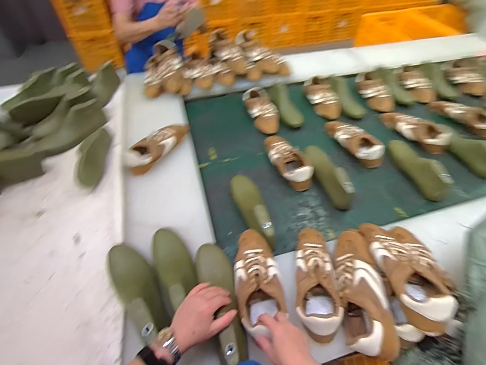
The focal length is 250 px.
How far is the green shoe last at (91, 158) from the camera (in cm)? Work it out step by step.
Edge pixels: (102, 127), (87, 189)
Physical size parallel to the image plane ≈ 20.8 cm
Apparent size = √((102 - 87)² + (189 - 127)²) = 64 px
Distance from the camera = focal length × physical size / apparent size = 250 × 20.8 / 64 = 81.2 cm
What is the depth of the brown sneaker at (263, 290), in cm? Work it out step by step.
Edge pixels: (248, 229), (267, 337)
Physical size parallel to the image plane ≈ 26.1 cm
Apparent size = √((267 - 248)² + (337 - 229)²) = 110 px
Distance from the camera = focal length × physical size / apparent size = 250 × 26.1 / 110 = 59.3 cm
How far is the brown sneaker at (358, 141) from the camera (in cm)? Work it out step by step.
Edge pixels: (327, 122), (379, 166)
Physical size parallel to the image plane ≈ 26.0 cm
Apparent size = √((379 - 327)² + (166 - 122)²) = 68 px
Distance from the camera = focal length × physical size / apparent size = 250 × 26.0 / 68 = 95.6 cm
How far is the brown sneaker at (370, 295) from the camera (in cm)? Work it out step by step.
Edge pixels: (351, 229), (385, 360)
Physical size parallel to the image plane ≈ 30.7 cm
Apparent size = √((385 - 351)² + (360 - 229)²) = 135 px
Distance from the camera = focal length × physical size / apparent size = 250 × 30.7 / 135 = 56.9 cm
